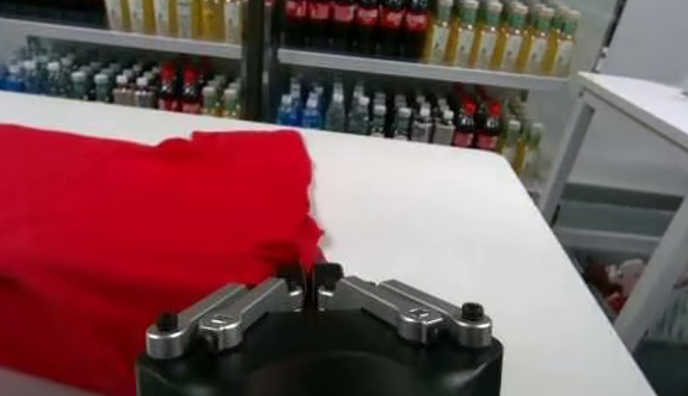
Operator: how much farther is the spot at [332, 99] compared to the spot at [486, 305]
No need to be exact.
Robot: 1.1 m
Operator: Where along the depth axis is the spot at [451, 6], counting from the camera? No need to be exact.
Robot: 1.4 m
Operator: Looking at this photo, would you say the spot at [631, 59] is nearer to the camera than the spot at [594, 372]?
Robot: No
